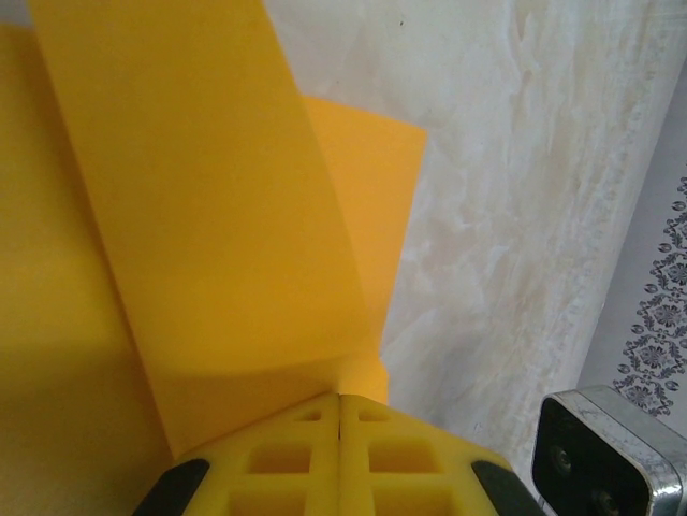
<question>is pixel <596, 348> more distant from the lens than pixel <594, 118>
Write 1 for yes and 0 for no.</question>
<answer>1</answer>
<question>in the picture how much farther away pixel <615, 25> is than pixel <423, 206>
Answer in centimetres. Just the number.</question>
<answer>10.8</answer>
<question>how far apart pixel <615, 25> and pixel <300, 414>
Answer in centimetres. Just the number.</question>
<answer>26.0</answer>
<question>Tell me the distance from the viewpoint to pixel <394, 231>. Answer in centimetres. Just the number.</question>
<answer>10.2</answer>
<question>Find the distance between pixel <300, 414> and the camera. Answer in centimetres. Just the number.</question>
<answer>8.1</answer>
